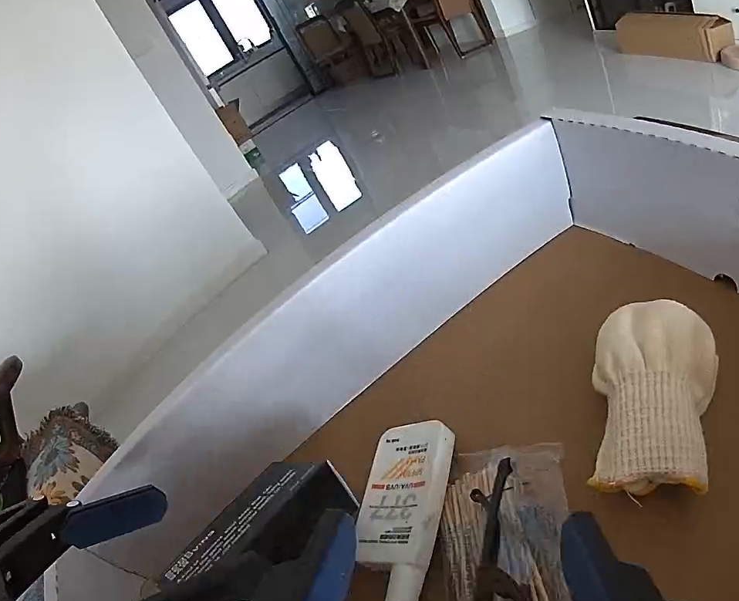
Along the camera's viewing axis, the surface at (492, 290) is 34.0cm out.
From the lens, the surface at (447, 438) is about 23.6cm away.
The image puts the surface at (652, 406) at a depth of 17.6cm.
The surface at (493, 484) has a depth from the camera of 21.0cm.
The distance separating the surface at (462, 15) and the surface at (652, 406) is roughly 445.7cm.
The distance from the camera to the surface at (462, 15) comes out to 369.3cm.
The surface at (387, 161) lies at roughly 245.3cm from the camera.
